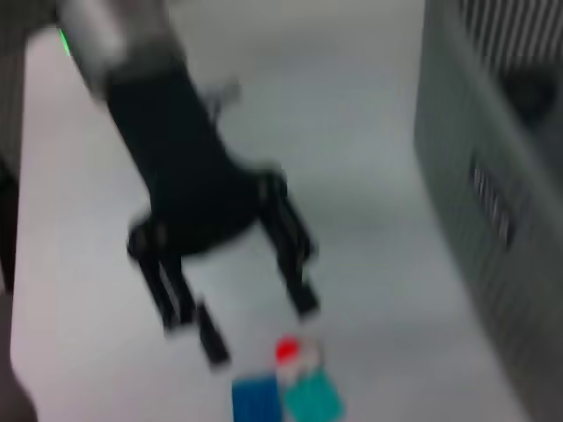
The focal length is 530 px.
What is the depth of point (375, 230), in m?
0.42
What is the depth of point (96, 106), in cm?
52.8
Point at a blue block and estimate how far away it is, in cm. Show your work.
Position in the image: (255, 396)
Endpoints: (232, 401), (279, 398)
Size in the image = sqrt((279 - 232)**2 + (401 - 398)**2) = 47 px
Actual size ~ 3.1 cm
Distance = focal length * actual size / size in the image = 530 * 3.1 / 47 = 35.0 cm
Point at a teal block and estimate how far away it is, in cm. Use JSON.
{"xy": [311, 400], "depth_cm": 34.6}
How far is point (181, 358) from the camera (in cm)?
38.3
